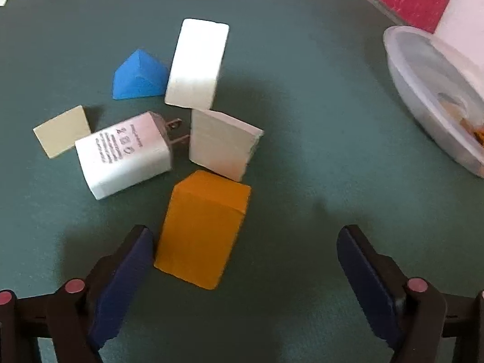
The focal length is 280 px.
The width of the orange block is 0.03 meters.
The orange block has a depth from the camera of 0.11 meters.
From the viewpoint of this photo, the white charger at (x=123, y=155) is 0.12 meters away.
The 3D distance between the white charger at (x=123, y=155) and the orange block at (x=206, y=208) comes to 0.05 meters.
